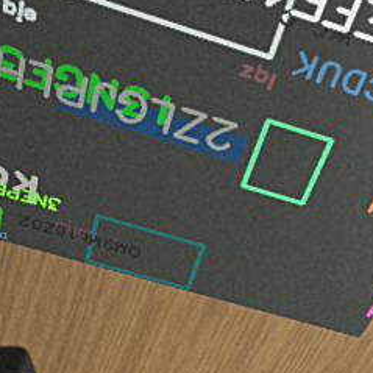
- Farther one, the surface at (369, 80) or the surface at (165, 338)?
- the surface at (165, 338)
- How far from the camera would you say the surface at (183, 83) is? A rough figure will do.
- approximately 223 millimetres
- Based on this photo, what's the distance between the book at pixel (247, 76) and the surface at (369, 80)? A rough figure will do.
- approximately 34 millimetres
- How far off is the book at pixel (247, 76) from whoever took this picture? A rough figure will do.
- approximately 218 millimetres
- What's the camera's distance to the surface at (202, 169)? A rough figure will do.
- approximately 242 millimetres
